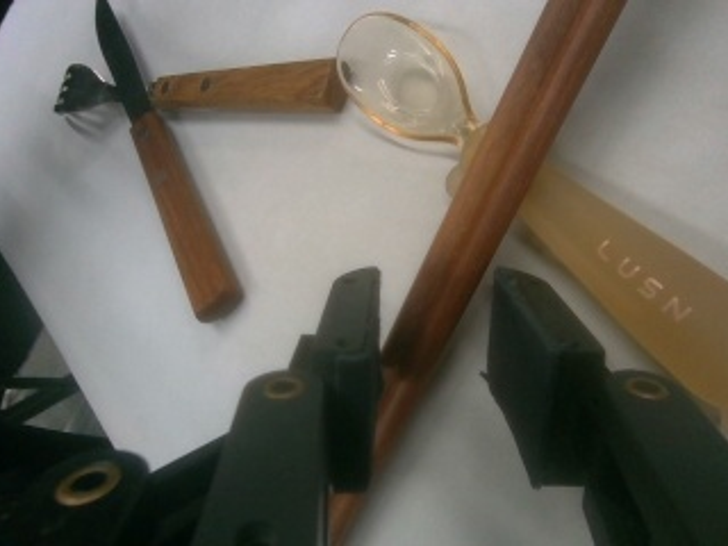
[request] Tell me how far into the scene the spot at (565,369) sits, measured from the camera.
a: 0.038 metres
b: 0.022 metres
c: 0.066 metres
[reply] c
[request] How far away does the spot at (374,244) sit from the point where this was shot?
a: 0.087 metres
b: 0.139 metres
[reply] b
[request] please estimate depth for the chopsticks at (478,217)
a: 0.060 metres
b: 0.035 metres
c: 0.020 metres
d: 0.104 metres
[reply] d
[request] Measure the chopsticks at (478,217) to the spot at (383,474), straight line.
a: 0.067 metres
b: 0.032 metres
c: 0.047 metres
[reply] a
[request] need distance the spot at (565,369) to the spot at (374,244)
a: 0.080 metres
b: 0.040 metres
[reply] a
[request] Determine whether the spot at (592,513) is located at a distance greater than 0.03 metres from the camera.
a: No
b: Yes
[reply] b
